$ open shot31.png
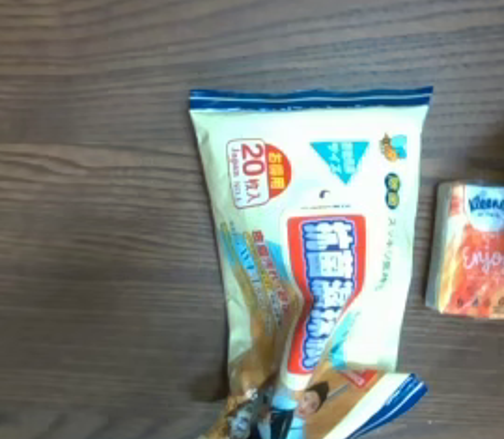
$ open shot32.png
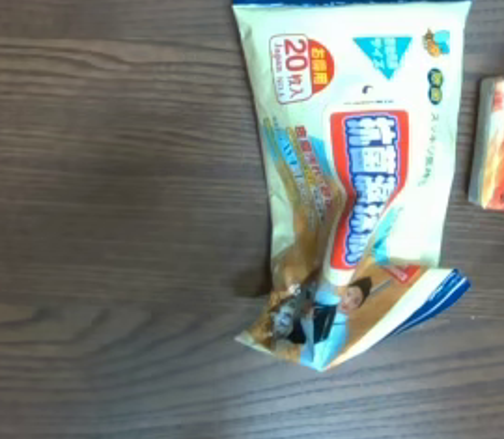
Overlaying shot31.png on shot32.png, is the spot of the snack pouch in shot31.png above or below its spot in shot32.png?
below
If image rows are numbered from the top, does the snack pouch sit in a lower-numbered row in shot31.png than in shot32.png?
no
